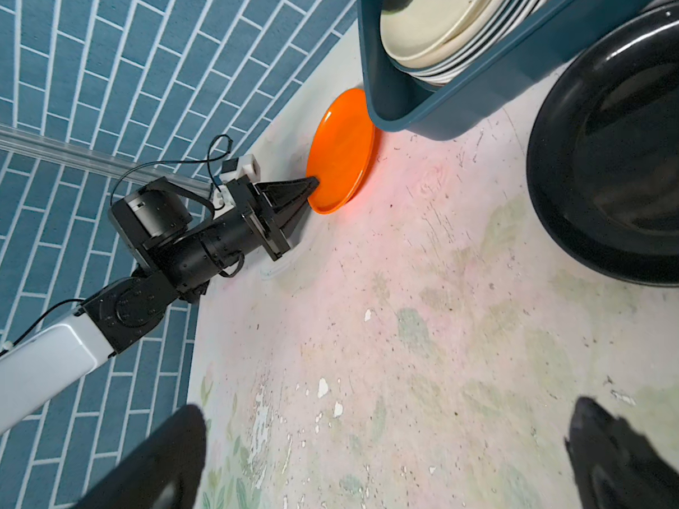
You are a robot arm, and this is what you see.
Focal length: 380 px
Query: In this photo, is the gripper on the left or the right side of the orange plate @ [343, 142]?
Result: right
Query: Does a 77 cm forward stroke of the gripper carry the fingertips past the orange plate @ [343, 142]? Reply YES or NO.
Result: YES
